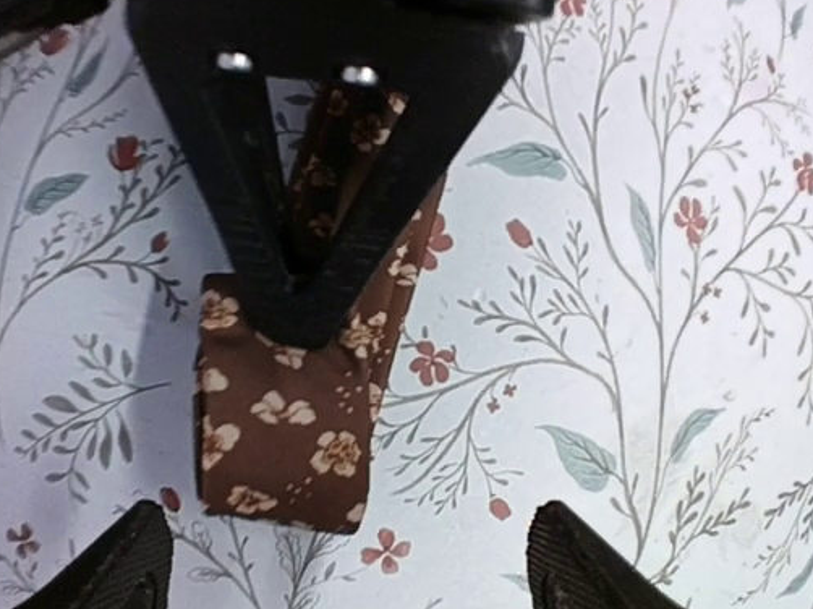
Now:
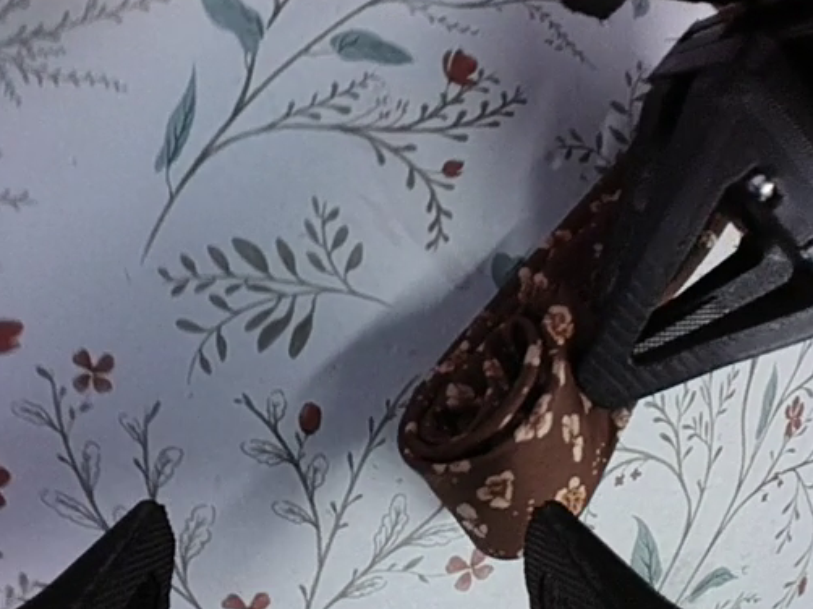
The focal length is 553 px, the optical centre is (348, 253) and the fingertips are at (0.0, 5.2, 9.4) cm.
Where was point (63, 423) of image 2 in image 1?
[29, 584]
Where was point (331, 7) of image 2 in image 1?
[13, 177]
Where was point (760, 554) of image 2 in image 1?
[740, 371]
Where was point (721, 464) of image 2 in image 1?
[618, 321]
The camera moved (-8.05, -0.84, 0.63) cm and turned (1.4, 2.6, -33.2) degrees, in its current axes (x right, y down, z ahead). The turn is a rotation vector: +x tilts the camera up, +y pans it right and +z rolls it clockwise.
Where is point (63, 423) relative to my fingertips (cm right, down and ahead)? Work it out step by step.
Same point in image 1: (29, 584)
Lens distortion: too large to triangulate
Estimated depth ≈ 12.3 cm
Right of the camera ≈ -7.2 cm
Down from the camera ≈ 4.3 cm
From the fingertips = (right, down, depth) - fingertips = (-7.2, 4.3, 12.3) - (0.0, 5.2, 9.4) = (-7.2, -0.9, 2.9) cm
Would closing now pinch that exact spot? no
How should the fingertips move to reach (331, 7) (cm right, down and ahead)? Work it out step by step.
Same point in image 1: (13, 177)
Lens distortion: too large to triangulate
Estimated depth ≈ 14.5 cm
Right of the camera ≈ -0.5 cm
Down from the camera ≈ -6.9 cm
From the fingertips = (right, down, depth) - fingertips = (-0.5, -6.9, 14.5) - (0.0, 5.2, 9.4) = (-0.5, -12.1, 5.1) cm
Would closing now pinch that exact spot? no
